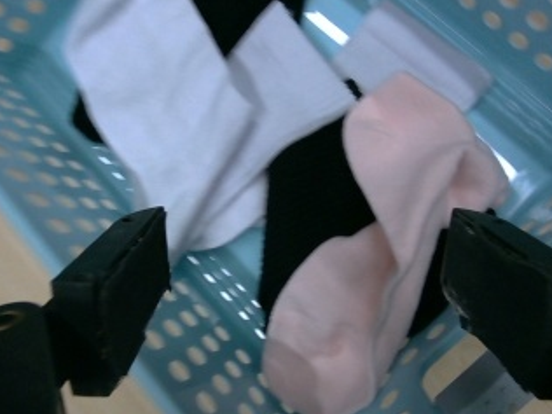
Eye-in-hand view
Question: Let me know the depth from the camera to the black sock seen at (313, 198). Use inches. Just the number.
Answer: 6.9

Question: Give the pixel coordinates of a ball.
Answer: Not visible.

